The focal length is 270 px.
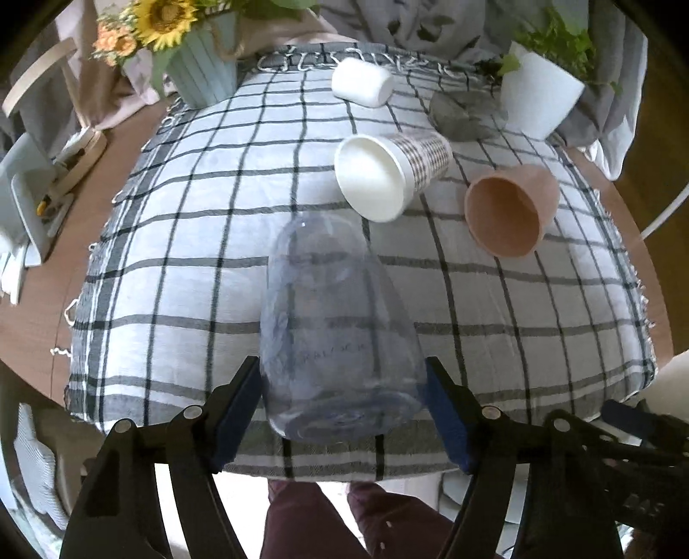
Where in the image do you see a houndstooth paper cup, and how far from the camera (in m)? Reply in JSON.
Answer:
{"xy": [387, 171], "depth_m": 0.166}

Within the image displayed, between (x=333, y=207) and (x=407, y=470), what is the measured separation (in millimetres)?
209

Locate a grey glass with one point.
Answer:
[460,113]

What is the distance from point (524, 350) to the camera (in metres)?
0.169

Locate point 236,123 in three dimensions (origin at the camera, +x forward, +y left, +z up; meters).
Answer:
(0.280, 0.140, 0.225)

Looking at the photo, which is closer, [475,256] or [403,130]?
[475,256]

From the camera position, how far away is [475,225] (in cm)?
20.4

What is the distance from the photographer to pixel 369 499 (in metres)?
0.476

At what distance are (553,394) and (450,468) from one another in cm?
10.8

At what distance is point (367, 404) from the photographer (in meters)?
0.089

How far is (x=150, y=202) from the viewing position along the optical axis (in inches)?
8.81

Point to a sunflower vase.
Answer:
(202, 72)

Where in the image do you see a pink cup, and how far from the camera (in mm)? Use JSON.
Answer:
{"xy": [508, 211], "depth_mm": 203}

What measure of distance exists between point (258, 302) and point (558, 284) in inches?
10.67

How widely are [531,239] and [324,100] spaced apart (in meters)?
0.316

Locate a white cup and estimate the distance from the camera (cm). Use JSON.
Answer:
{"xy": [361, 83], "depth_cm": 25.4}

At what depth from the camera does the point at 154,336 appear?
0.170 m

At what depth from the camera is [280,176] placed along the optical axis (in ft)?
0.765

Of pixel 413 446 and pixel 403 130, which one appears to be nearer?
pixel 413 446

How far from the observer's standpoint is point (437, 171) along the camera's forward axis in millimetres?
192

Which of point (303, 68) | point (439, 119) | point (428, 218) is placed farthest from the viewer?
point (303, 68)

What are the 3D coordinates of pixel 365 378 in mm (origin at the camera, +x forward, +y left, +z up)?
(90, -8, -31)

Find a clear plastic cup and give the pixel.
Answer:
(336, 336)
